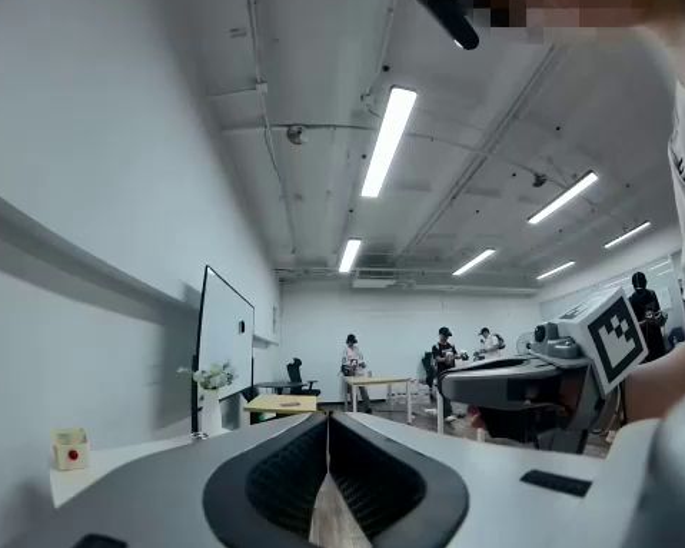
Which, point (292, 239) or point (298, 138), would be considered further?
point (292, 239)

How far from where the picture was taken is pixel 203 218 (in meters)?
1.60

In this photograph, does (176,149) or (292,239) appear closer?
(176,149)

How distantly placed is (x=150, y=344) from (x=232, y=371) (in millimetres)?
694

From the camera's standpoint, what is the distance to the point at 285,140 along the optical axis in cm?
234.9

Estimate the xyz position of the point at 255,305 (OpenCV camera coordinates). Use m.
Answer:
(-1.423, 0.497, 3.310)

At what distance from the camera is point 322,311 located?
597.4 cm

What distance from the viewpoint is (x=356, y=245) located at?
3.84m

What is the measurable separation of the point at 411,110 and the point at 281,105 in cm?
119.0

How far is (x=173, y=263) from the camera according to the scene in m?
1.15

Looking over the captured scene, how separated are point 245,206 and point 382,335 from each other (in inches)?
185.39

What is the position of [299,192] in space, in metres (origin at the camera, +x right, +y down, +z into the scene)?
(-0.646, -1.273, 3.235)

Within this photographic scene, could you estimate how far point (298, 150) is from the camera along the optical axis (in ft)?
8.30

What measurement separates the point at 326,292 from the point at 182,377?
498.9 cm

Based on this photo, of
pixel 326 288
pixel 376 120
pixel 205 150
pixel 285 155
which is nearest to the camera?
pixel 205 150

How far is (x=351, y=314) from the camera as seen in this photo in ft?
19.70

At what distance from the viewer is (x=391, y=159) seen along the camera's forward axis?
2.08 metres

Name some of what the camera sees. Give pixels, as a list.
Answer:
- box [70, 448]
